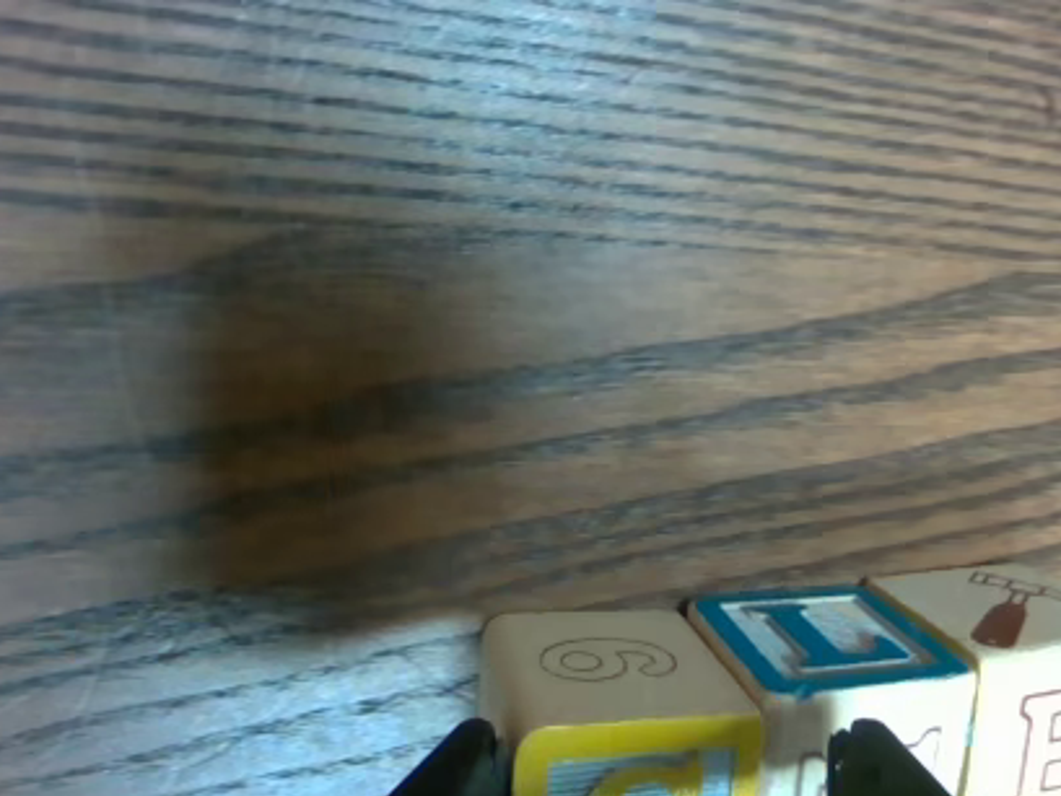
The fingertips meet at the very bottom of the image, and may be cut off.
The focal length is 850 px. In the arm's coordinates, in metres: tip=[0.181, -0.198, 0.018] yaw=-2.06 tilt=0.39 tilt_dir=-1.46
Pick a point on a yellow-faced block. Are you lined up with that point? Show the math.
Yellow-faced block: at (613, 701)
Going straight down, the gripper lands at: (648, 761)
Gap right in the picture ≈ -0.002 m
Gap up in the picture ≈ 0.006 m
Picture right, in the arm's axes = (cos(yaw), sin(yaw)) = (cos(-2.06), sin(-2.06)) = (-0.470, -0.883)
Picture up, in the arm's axes = (-sin(yaw), cos(yaw)) = (0.883, -0.470)
Move = gap right × picture right + gap up × picture up = -0.002 × (-0.470, -0.883) + 0.006 × (0.883, -0.470) = (0.006, -0.001) m
Target = tip + move = (0.181, -0.198) + (0.006, -0.001) = (0.187, -0.199) m
Length of the move = √(0.006² + (-0.001)²) = 0.006 m
Lined up (within 0.02 m)? 0.006 < 0.02, so yes
